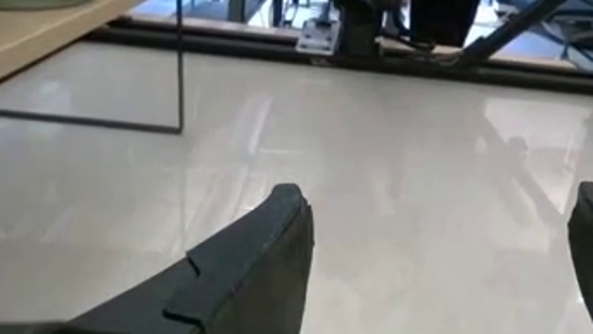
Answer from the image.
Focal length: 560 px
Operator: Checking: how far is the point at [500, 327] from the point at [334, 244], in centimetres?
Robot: 11.2
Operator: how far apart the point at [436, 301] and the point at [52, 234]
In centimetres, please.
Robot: 23.0
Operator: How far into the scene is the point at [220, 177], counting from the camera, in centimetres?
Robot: 42.3
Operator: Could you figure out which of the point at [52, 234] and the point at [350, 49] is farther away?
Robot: point at [350, 49]
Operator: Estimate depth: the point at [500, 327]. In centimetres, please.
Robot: 30.9
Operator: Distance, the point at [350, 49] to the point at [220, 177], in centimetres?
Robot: 27.9
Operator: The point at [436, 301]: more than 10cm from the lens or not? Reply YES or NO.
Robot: YES
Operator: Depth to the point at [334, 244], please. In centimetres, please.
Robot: 36.3
